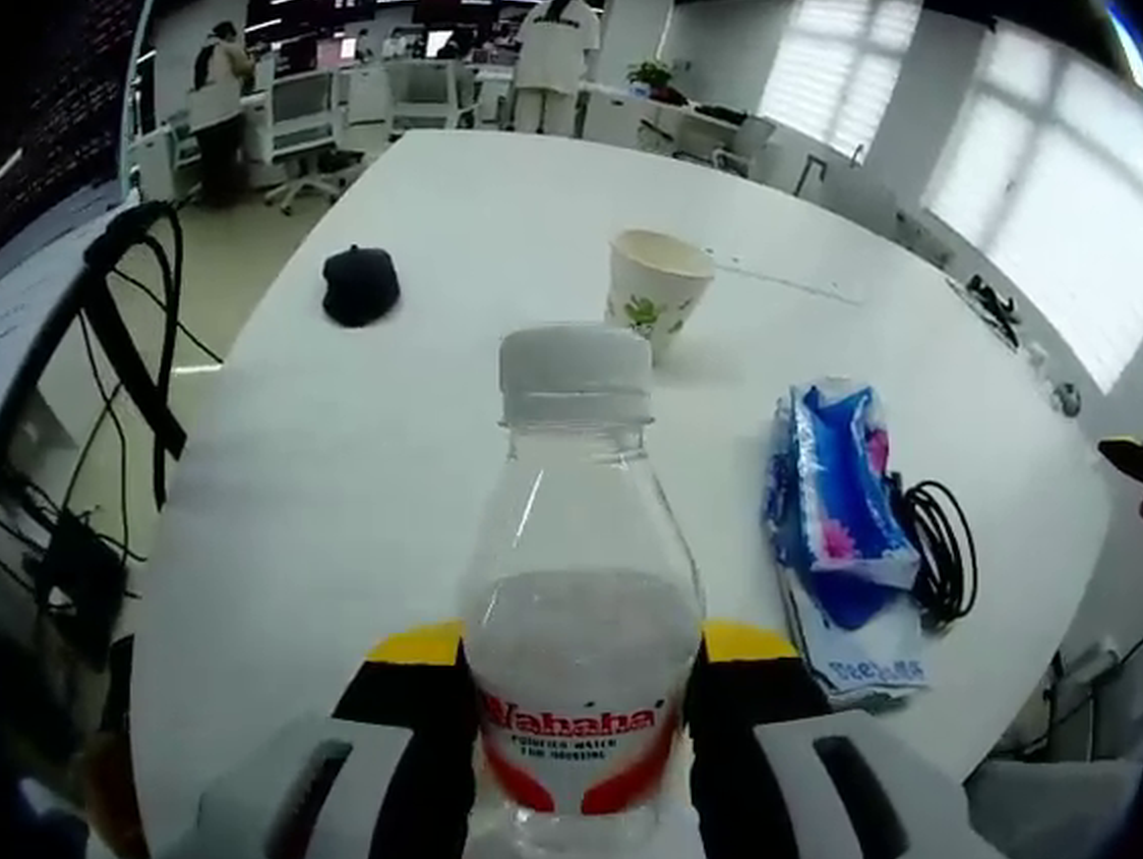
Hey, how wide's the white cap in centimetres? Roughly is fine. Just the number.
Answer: 2
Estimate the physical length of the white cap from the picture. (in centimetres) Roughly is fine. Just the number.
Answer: 3
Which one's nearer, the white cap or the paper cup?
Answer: white cap
